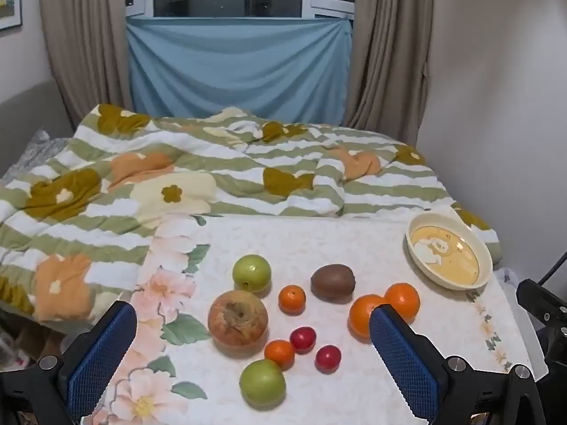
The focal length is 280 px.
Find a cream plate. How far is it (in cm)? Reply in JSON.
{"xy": [449, 256], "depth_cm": 43.2}
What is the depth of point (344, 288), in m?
0.360
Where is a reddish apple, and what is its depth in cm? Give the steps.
Position in the image: (239, 318)
Edges: (212, 303), (262, 337)
Apparent size = √((262 − 212)² + (337 − 303)²) = 60 px
Actual size ≈ 6.9 cm
Distance = focal length × actual size / apparent size = 280 × 6.9 / 60 = 32.2 cm
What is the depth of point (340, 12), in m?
1.160
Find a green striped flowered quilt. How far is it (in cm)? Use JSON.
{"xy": [189, 193], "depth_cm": 85.2}
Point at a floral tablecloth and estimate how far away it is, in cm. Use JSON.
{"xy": [301, 417], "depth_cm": 25.2}
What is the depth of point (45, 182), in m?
0.809
